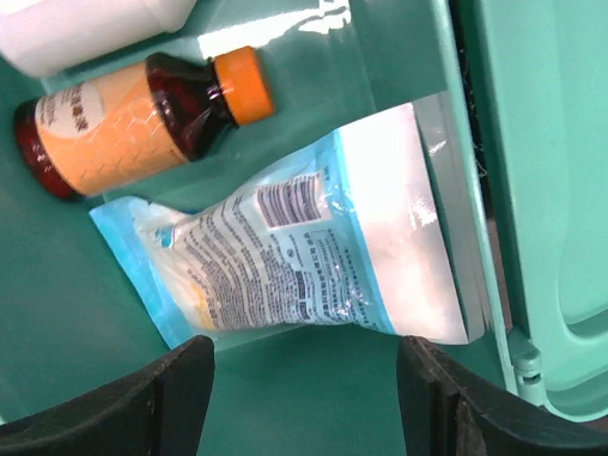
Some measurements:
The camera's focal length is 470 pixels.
### I'd like to know the width of the orange cap near (244, 85).
~0.018 meters.

### Please report the distance between the lens and the blue-and-white sachet near (293, 241).
~0.189 meters.

### Roughly how far is the orange cap near (244, 85) from the white bottle near (78, 24) in the actual scene?
~0.061 meters.

### what depth is the orange cap near (244, 85) at
~0.186 meters.

